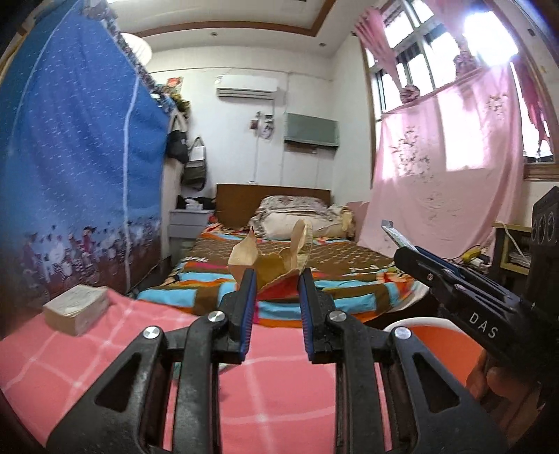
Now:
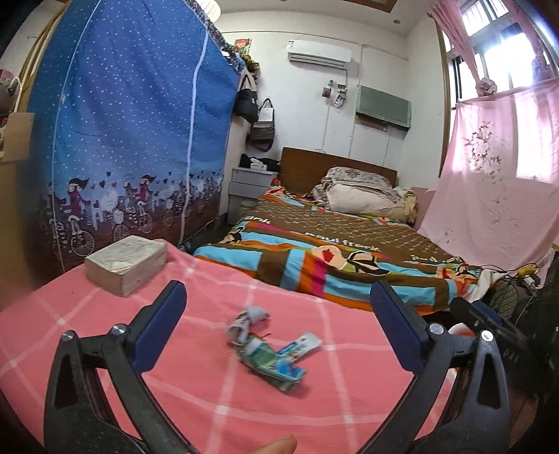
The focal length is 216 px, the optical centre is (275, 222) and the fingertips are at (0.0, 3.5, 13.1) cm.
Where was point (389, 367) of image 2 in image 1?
[307, 372]
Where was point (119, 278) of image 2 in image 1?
[72, 321]
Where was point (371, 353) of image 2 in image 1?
[288, 363]
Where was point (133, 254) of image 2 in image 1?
[81, 300]
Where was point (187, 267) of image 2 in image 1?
[125, 308]
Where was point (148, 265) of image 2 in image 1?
[94, 308]
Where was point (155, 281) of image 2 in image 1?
[101, 322]
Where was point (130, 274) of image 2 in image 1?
[80, 317]
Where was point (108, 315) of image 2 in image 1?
[68, 352]
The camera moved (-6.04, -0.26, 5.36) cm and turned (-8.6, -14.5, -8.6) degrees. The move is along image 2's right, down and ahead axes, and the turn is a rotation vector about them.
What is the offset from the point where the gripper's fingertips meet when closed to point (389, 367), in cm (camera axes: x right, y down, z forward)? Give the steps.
In image 1: (307, 372)
Lens distortion: too large to triangulate
Depth ≈ 18.3 cm
Right of the camera ≈ 13.4 cm
Down from the camera ≈ 16.9 cm
Offset = (right, down, depth) - fingertips = (13.4, 16.9, 18.3) - (0.0, 3.5, 13.1) = (13.4, 13.4, 5.2) cm
Between the fingers? no
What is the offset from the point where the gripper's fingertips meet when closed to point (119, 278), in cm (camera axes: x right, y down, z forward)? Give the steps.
In image 1: (72, 321)
Lens distortion: too large to triangulate
Depth ≈ 21.9 cm
Right of the camera ≈ -20.3 cm
Down from the camera ≈ 7.3 cm
Offset = (right, down, depth) - fingertips = (-20.3, 7.3, 21.9) - (0.0, 3.5, 13.1) = (-20.3, 3.8, 8.8) cm
Between the fingers? no
